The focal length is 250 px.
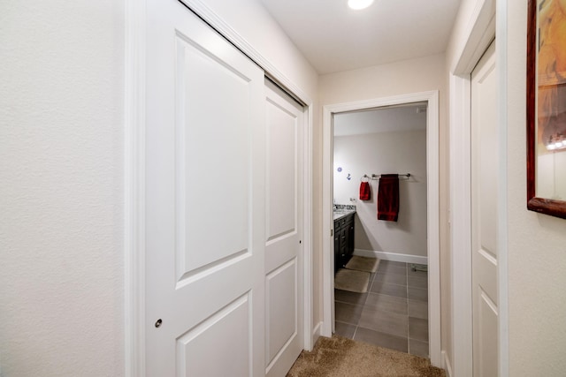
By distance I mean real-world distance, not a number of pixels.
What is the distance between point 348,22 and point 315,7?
0.26m

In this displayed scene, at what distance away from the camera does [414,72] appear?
196cm

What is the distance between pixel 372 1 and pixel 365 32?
0.94ft

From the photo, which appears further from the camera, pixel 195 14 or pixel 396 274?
pixel 396 274

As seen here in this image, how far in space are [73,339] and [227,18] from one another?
51.0 inches

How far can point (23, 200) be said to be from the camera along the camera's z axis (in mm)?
530

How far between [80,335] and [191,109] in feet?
2.55

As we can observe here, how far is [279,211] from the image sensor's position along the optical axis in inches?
65.7

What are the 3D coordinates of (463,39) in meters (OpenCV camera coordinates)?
(0.92, -0.76, 1.25)

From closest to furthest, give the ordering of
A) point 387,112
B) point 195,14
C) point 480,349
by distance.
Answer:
point 195,14 < point 480,349 < point 387,112

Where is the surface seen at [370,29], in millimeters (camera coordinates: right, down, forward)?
(573, -1047, 1617)

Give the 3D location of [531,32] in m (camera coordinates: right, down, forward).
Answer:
(0.59, -0.37, 0.58)

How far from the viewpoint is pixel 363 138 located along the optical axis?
4.82 meters

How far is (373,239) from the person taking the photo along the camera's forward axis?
4730 millimetres

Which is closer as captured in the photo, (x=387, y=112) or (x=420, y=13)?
(x=420, y=13)

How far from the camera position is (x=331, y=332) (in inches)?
87.8

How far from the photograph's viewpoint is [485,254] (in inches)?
49.4

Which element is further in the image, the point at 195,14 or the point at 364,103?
the point at 364,103

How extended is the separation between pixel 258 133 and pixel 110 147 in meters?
0.82

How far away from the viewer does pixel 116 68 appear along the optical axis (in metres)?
0.70

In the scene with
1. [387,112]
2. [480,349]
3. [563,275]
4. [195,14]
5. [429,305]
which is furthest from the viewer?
[387,112]

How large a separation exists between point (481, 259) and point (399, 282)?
8.17 ft

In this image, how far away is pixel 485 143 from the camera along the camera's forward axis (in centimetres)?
124
